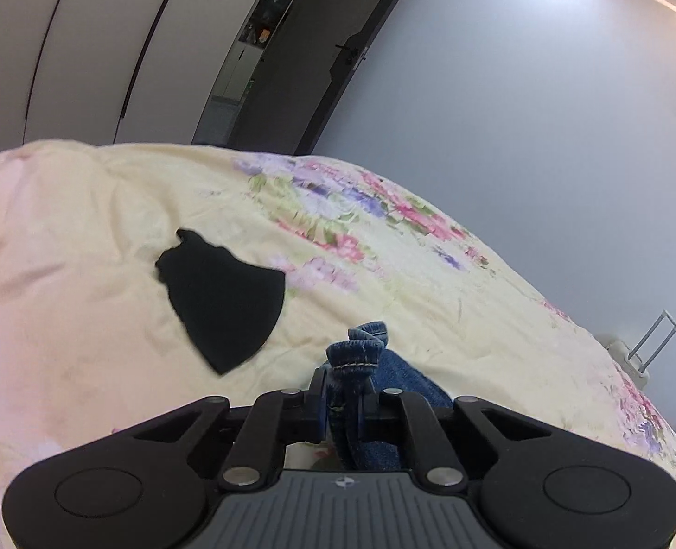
does the point at (457, 174) exceed 400 centimetres in distance from the camera
Yes or no?
=> no
In this image, which is closer: the point at (125, 276) or the point at (448, 324)?
=> the point at (125, 276)
Using depth, how far is the point at (549, 280) from the point at (448, 324)? A rough figure will do. Don't use digits.
=> one hundred seventy-one centimetres
Who is nearer to the camera, the point at (236, 343) or the point at (371, 160)?
=> the point at (236, 343)
How far off is the point at (236, 343) from the point at (125, 276)? A rough figure will do. Don't use digits.
=> ten centimetres
